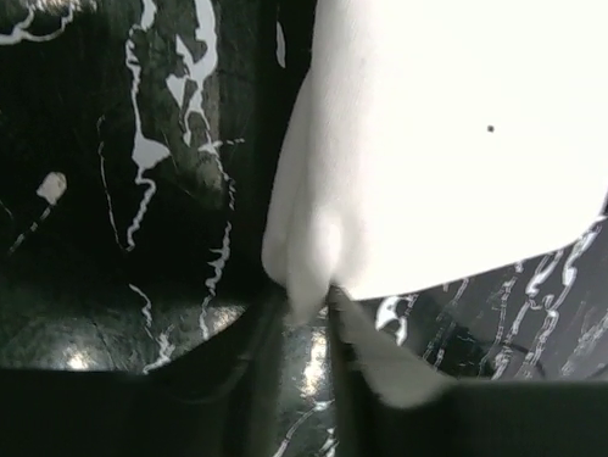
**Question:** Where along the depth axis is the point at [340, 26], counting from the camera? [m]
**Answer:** The depth is 0.107 m.

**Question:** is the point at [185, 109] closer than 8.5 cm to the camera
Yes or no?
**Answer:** no

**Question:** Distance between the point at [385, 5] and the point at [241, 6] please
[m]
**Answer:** Approximately 0.033 m.

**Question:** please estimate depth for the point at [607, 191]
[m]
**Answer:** The depth is 0.234 m.

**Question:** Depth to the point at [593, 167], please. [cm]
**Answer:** I'd estimate 20.6 cm.

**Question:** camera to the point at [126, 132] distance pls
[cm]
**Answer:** I'd say 10.1 cm.

